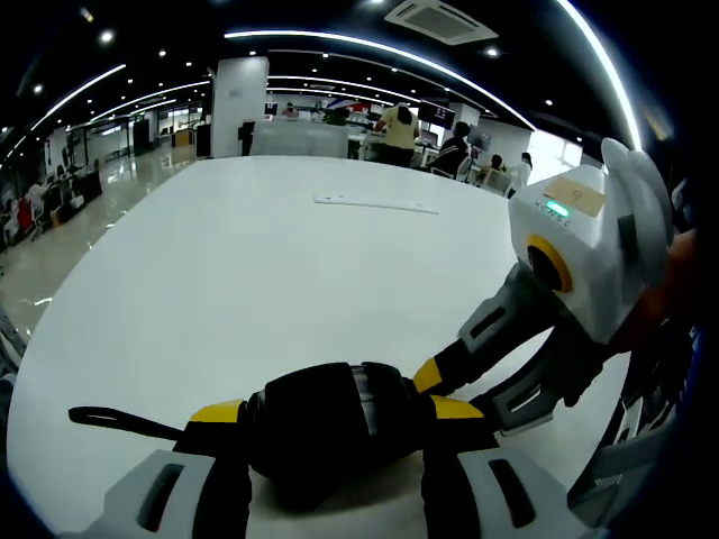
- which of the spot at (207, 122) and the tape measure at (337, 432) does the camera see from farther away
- The spot at (207, 122).
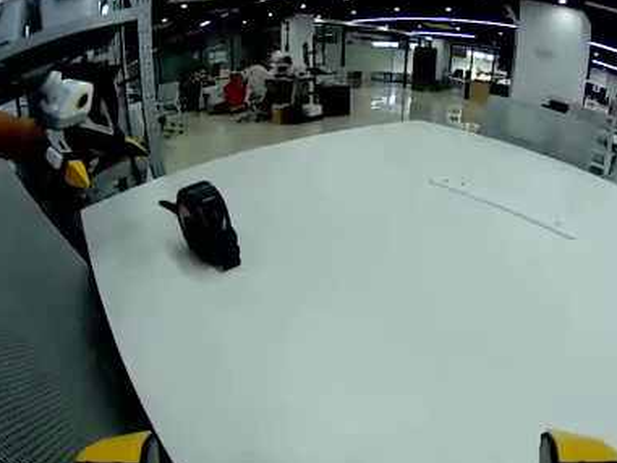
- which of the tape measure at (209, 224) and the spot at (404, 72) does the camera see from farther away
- The spot at (404, 72).
